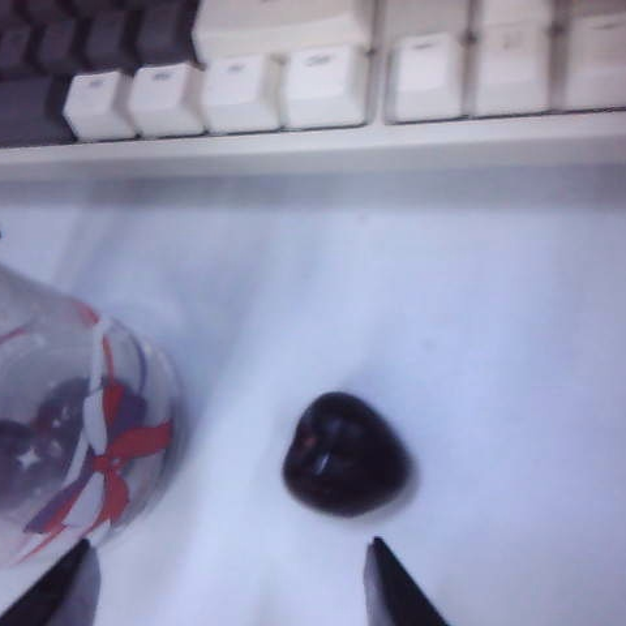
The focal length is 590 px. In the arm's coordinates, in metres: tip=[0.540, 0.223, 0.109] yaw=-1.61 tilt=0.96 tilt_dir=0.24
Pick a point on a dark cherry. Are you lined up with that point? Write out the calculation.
Dark cherry: at (346, 466)
Where the gripper would land if lowered vertically: (349, 540)
Gap right in the image ~ 0.005 m
Gap up in the image ~ 0.016 m
Image right, in the arm's axes = (cos(yaw), sin(yaw)) = (cos(-1.61), sin(-1.61)) = (-0.039, -0.999)
Image up, in the arm's axes = (-sin(yaw), cos(yaw)) = (0.999, -0.039)
Move = gap right * image right + gap up * image up = 0.005 * (-0.039, -0.999) + 0.016 * (0.999, -0.039) = (0.016, -0.006) m
Target = tip + move = (0.540, 0.223) + (0.016, -0.006) = (0.556, 0.217) m
Length of the move = sqrt(0.016**2 + (-0.006)**2) = 0.017 m
Lined up (within 0.02 m)? 0.017 < 0.02, so yes
